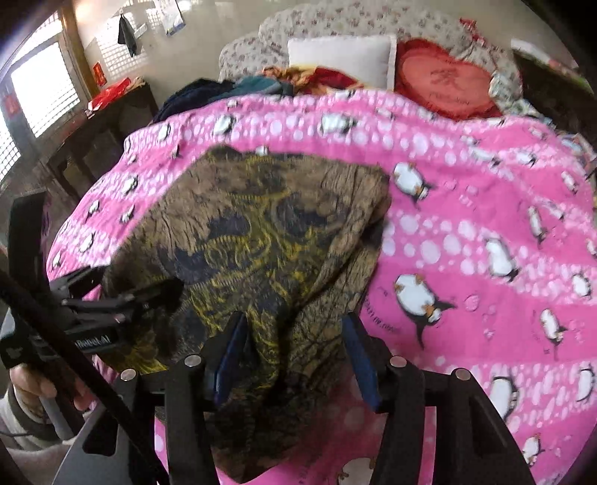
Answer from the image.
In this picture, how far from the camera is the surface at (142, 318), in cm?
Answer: Looks like 14.7 centimetres.
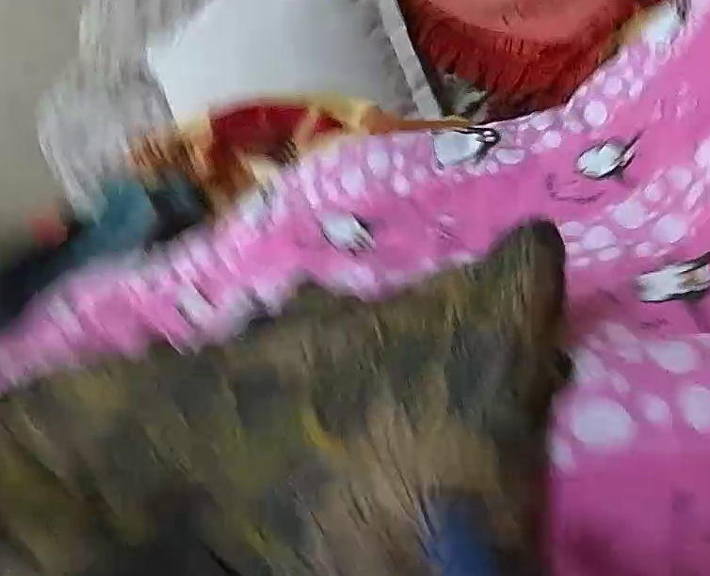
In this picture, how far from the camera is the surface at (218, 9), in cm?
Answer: Looks like 74.5 centimetres.
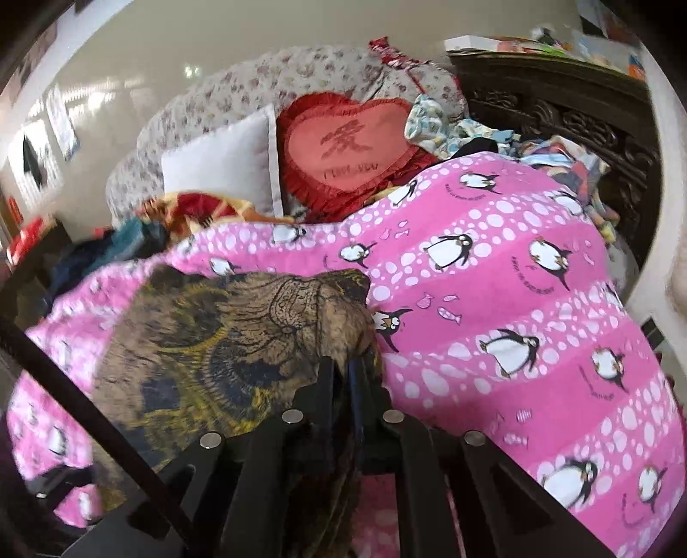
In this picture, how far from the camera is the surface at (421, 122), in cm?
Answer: Looks like 47.1 centimetres.
